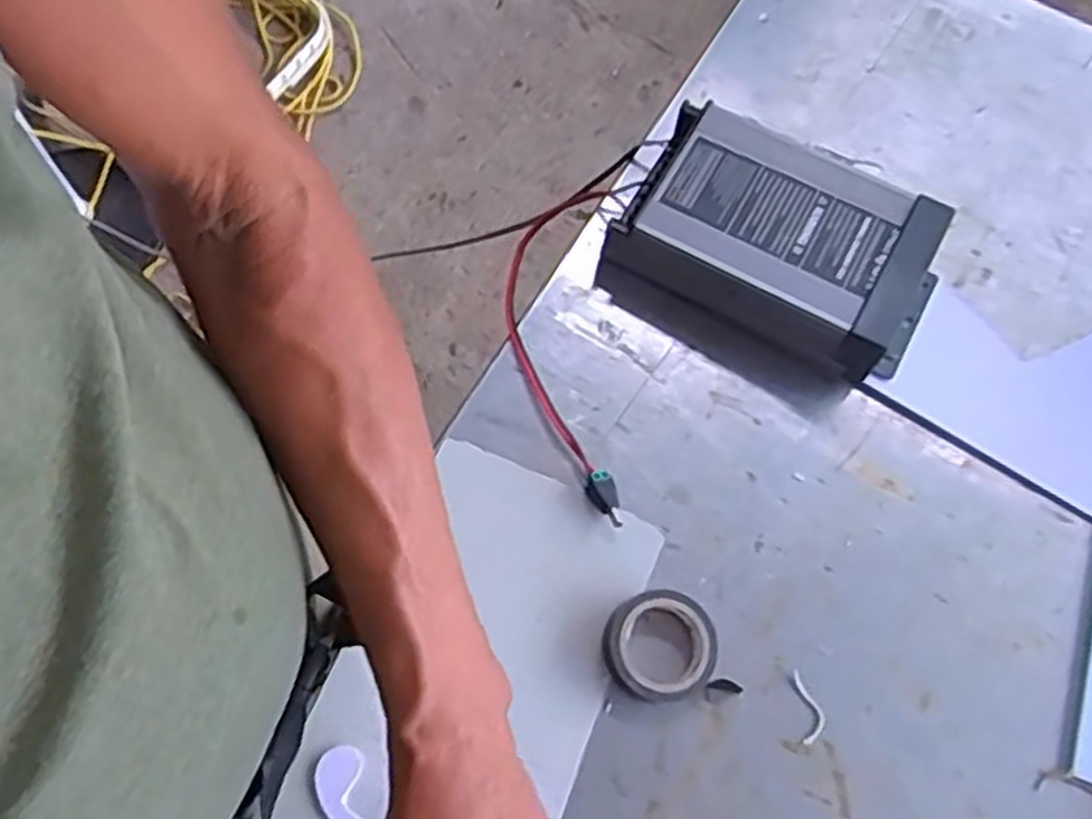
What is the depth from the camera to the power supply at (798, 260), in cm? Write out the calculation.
Opposite edges: (646, 178), (924, 306)
Physical size across the view ≈ 18.7 cm
Size in the image = √((924 − 646)² + (306 − 178)²) = 306 px
Focal length ≈ 910 px
Distance from the camera = focal length × physical size ÷ size in the image = 910 × 18.7 ÷ 306 = 55.6 cm
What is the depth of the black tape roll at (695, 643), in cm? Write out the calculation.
Opposite edges: (602, 645), (717, 645)
Physical size across the view ≈ 6.1 cm
Size in the image = 717 − 602 = 115 px
Distance from the camera = focal length × physical size ÷ size in the image = 910 × 6.1 ÷ 115 = 48.3 cm
